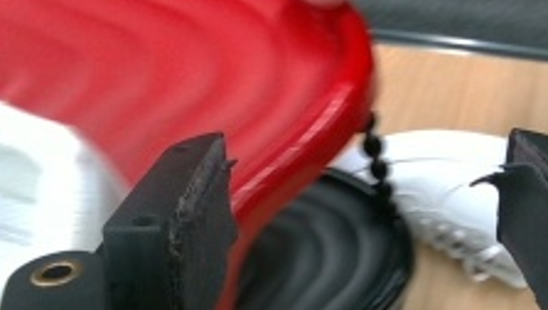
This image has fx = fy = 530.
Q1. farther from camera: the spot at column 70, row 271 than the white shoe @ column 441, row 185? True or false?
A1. false

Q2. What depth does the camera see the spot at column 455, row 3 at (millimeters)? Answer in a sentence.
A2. The spot at column 455, row 3 has a depth from the camera of 1003 millimeters.

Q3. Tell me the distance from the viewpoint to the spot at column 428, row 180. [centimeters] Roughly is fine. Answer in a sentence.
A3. The spot at column 428, row 180 lies at roughly 43 centimeters from the camera.

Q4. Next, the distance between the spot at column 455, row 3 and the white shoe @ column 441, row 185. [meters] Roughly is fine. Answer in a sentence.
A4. The segment joining the spot at column 455, row 3 and the white shoe @ column 441, row 185 has a length of 0.69 meters.

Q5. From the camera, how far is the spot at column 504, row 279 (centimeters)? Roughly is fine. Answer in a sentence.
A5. The distance from the camera to the spot at column 504, row 279 is 43 centimeters.

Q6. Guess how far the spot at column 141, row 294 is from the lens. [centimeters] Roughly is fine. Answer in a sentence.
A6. Looking through the camera, the spot at column 141, row 294 is about 8 centimeters away.

